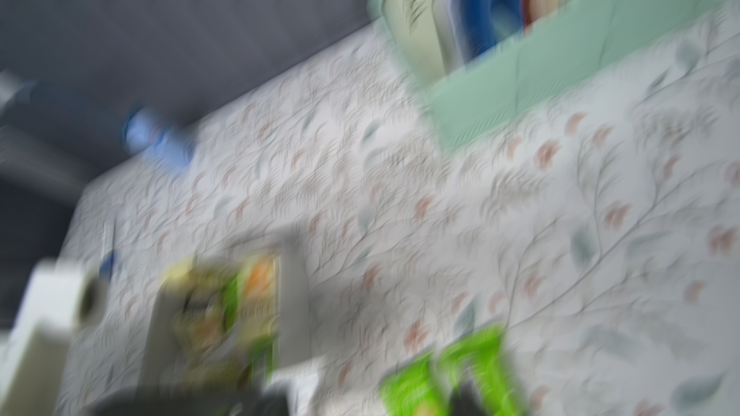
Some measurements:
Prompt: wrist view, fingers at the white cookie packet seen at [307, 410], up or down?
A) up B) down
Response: B) down

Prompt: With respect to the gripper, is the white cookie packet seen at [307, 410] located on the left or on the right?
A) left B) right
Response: A) left

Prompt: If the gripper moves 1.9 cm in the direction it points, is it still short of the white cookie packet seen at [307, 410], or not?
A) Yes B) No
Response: A) Yes

